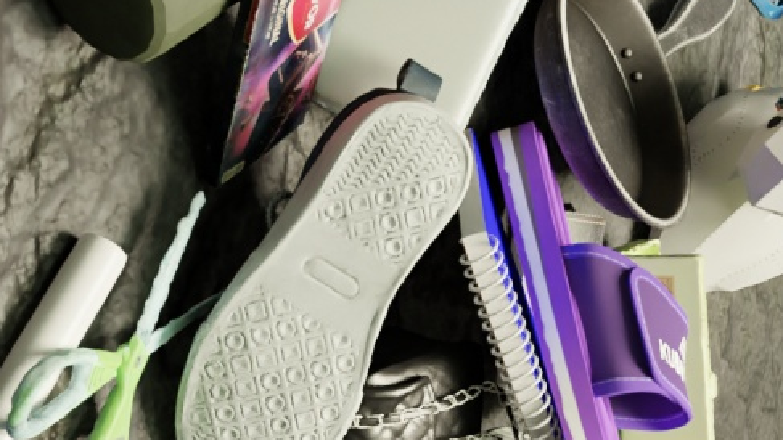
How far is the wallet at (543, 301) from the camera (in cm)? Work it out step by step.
Edge pixels: (529, 198), (589, 406)
True size ~ 14.7 cm
Apparent size = sqrt((589 - 529)**2 + (406 - 198)**2) = 216 px
Focal length ~ 1480 px
Distance = focal length * true size / apparent size = 1480 * 14.7 / 216 = 100.7 cm
